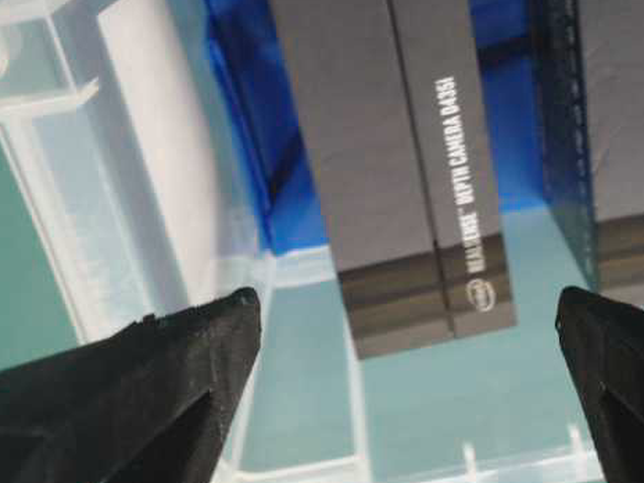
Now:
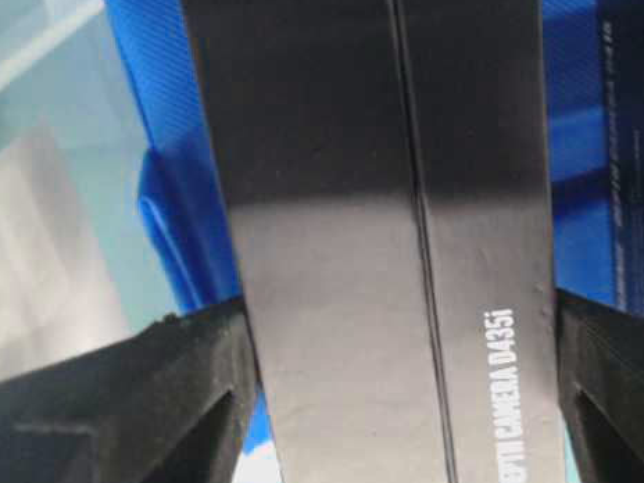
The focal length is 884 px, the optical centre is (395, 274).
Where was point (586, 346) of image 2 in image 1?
on the gripper
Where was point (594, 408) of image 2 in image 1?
on the gripper
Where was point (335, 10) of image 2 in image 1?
out of view
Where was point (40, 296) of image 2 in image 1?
[166, 77]
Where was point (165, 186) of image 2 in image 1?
[221, 39]
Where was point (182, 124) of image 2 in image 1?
out of view
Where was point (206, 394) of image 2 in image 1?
on the gripper
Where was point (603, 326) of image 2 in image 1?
on the gripper
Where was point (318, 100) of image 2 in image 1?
out of view
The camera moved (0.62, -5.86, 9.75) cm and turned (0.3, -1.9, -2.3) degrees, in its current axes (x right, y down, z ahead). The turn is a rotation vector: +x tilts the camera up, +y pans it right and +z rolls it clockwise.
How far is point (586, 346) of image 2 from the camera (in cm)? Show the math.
In image 1: it moves with the camera, so can't triangulate
Depth ≈ 13.8 cm
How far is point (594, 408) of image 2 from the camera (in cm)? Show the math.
In image 1: it moves with the camera, so can't triangulate
Depth ≈ 13.9 cm
